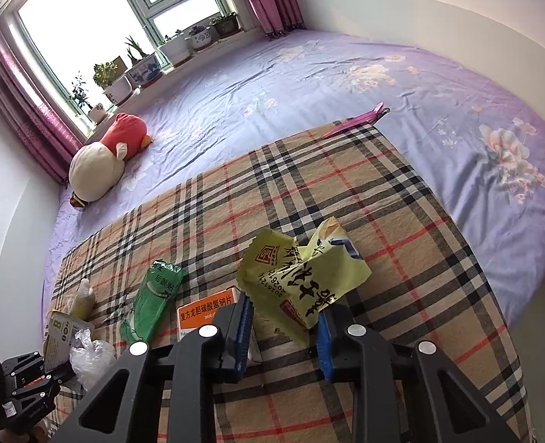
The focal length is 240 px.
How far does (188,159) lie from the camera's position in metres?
0.79

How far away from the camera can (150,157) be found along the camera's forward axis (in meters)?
0.93

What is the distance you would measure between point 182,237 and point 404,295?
197 millimetres

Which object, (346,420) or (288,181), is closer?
(346,420)

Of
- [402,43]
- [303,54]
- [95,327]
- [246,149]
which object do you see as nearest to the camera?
[95,327]

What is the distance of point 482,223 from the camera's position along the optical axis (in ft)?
1.10

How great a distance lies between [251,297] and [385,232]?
10.1 centimetres

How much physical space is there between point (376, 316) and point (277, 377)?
69mm

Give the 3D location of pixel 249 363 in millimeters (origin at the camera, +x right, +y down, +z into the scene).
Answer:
(-15, 84, 122)

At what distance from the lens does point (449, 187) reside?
40.1cm

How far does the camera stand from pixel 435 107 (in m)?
0.54

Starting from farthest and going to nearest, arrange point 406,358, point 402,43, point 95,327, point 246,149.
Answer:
1. point 402,43
2. point 246,149
3. point 95,327
4. point 406,358

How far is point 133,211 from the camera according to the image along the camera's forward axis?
0.30 m

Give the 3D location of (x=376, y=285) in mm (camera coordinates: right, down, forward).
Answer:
(63, 39, 131)

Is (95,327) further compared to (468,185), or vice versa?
(468,185)

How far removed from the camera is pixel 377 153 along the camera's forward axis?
0.20m

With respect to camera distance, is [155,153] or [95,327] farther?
[155,153]

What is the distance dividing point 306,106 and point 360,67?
36.6 centimetres

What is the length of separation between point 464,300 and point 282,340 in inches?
4.55

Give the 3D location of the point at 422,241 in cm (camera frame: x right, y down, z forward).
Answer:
(9.9, 1.3, 13.4)

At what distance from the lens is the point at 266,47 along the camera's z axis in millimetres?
1250

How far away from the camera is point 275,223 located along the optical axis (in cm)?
18.8

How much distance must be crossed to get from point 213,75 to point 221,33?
1.440 ft
